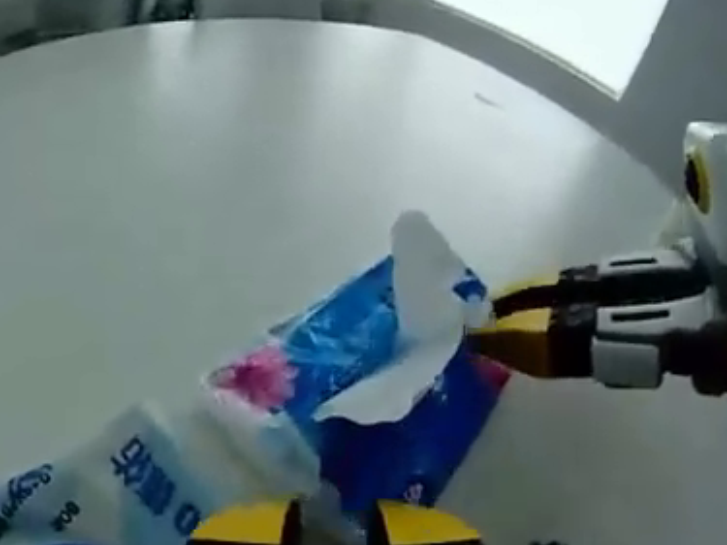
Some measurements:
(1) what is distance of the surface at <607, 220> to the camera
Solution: 459 mm.
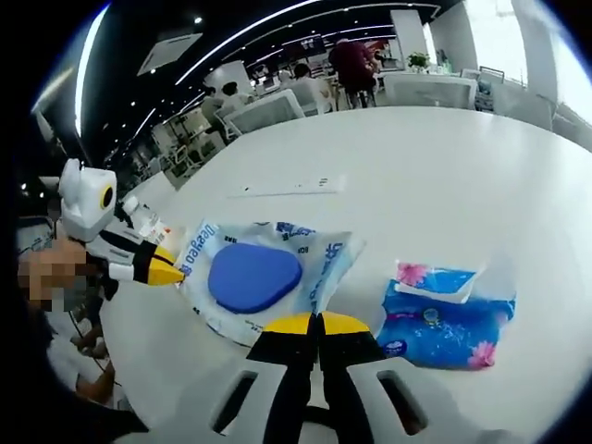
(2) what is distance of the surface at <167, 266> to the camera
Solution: 181 mm.
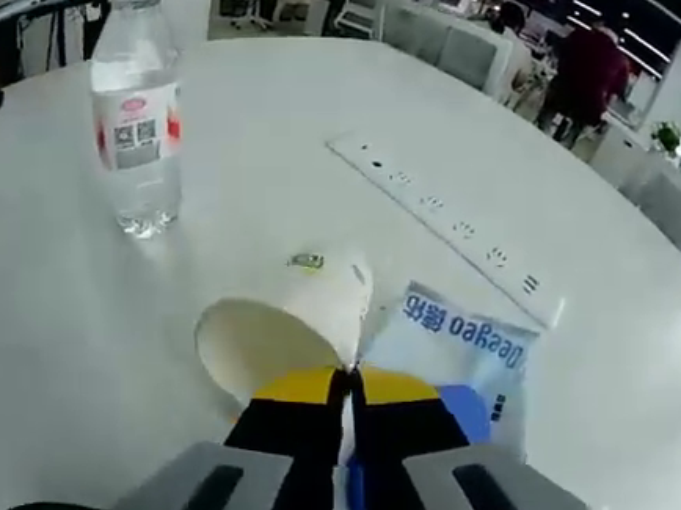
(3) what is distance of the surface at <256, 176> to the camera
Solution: 302 mm.
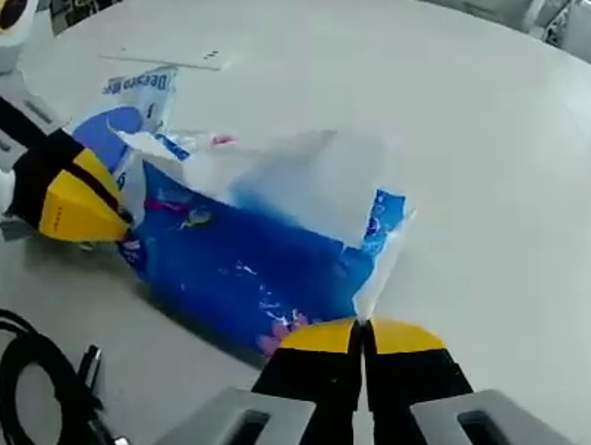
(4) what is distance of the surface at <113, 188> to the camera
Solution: 154 mm.
